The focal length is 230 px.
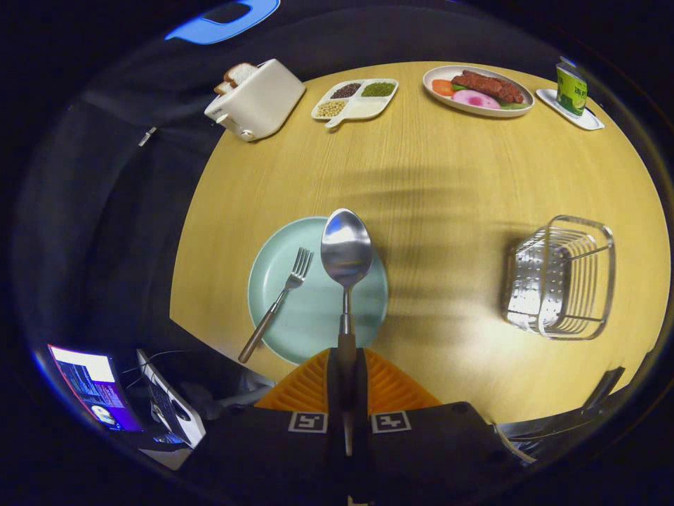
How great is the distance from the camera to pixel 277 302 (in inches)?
11.61

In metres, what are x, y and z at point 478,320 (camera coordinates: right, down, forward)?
(0.148, 0.081, 0.199)

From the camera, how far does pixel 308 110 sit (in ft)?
1.379

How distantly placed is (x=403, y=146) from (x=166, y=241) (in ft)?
3.019

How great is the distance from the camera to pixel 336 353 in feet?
0.419

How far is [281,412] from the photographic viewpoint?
64 mm

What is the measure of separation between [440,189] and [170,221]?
95.8cm

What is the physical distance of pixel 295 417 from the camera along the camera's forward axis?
0.060 metres

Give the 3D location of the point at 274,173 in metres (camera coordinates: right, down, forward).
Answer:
(-0.119, -0.170, 0.398)

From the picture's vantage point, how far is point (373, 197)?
0.294 metres

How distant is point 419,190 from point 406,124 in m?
0.151

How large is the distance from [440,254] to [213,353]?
1088 millimetres

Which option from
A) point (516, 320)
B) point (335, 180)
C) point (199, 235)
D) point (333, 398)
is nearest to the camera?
point (333, 398)

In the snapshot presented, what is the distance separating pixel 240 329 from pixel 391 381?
12.66 inches

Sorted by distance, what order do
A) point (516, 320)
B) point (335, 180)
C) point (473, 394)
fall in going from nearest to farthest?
point (516, 320) < point (473, 394) < point (335, 180)

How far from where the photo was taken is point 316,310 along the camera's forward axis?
0.282m

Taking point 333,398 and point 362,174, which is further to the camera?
point 362,174

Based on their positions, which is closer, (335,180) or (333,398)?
(333,398)

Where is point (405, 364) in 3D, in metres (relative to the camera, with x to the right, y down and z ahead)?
(0.075, 0.142, 0.221)

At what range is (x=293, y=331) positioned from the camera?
0.290 m

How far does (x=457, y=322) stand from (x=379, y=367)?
14.4 cm

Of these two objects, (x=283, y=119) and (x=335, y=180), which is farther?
(x=283, y=119)

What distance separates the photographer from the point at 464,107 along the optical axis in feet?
0.788
